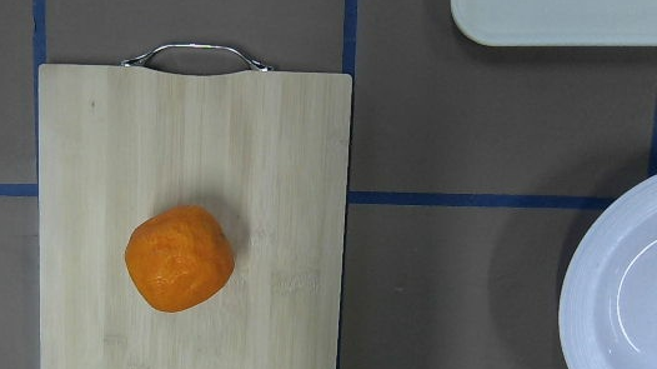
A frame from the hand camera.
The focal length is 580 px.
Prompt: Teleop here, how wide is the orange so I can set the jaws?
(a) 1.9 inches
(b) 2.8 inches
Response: b

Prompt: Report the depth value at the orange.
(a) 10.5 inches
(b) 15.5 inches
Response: b

